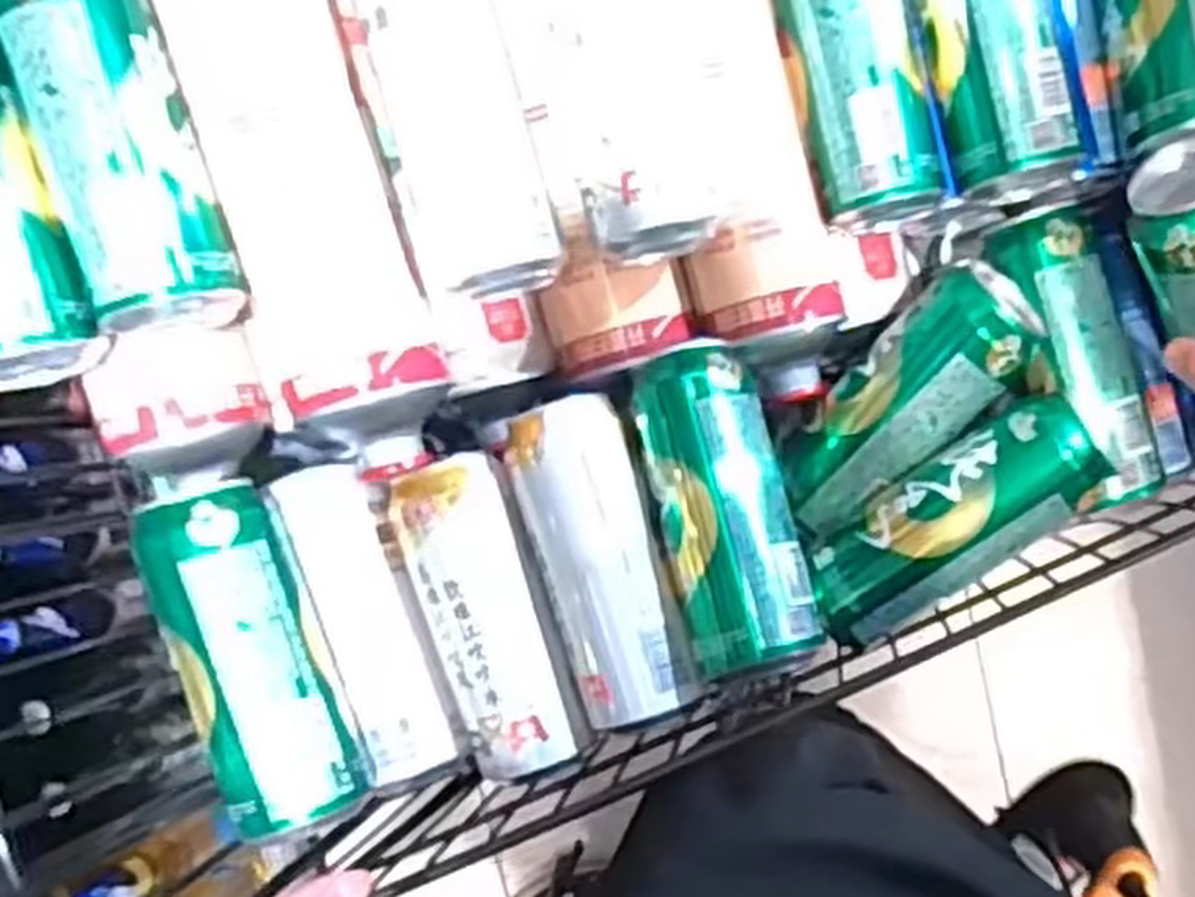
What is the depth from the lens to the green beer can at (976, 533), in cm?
60.9
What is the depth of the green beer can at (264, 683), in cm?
57.0
